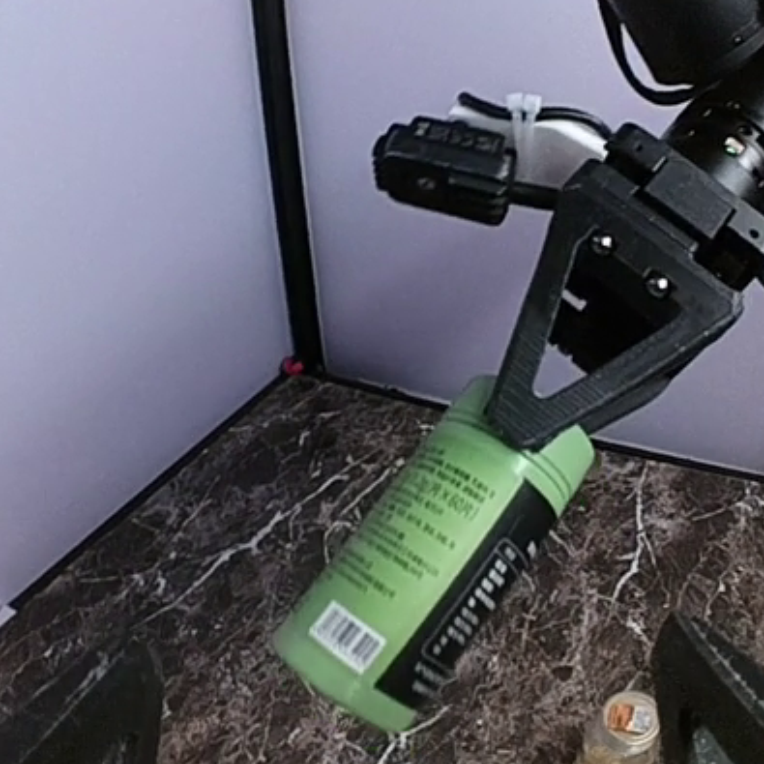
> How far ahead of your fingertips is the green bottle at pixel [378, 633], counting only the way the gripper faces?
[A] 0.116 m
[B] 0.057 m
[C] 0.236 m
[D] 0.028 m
[B] 0.057 m
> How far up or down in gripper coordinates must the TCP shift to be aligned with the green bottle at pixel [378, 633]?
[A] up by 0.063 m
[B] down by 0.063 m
[B] down by 0.063 m
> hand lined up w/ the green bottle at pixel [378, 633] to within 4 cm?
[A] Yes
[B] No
[B] No
